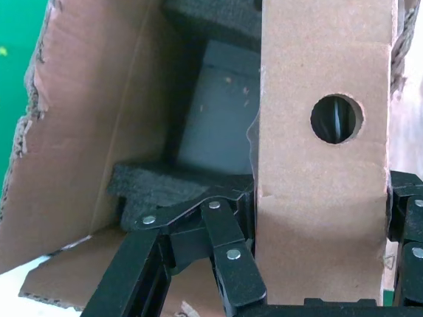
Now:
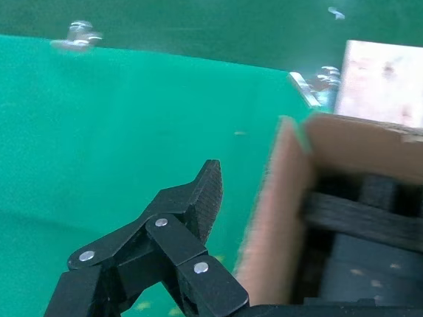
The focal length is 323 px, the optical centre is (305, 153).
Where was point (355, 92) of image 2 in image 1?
out of view
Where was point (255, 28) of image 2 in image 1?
out of view
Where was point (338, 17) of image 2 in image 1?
out of view
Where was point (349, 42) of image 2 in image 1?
out of view
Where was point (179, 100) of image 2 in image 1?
out of view
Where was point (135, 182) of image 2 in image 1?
out of view
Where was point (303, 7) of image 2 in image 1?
out of view
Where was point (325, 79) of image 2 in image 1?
out of view
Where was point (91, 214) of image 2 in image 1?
out of view
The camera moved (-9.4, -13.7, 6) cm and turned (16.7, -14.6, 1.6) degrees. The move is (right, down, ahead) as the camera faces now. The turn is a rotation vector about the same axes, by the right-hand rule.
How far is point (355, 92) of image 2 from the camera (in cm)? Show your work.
In image 1: out of view, so can't triangulate
Estimated depth ≈ 53.1 cm
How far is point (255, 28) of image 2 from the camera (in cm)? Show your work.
In image 1: out of view, so can't triangulate
Estimated depth ≈ 60.2 cm
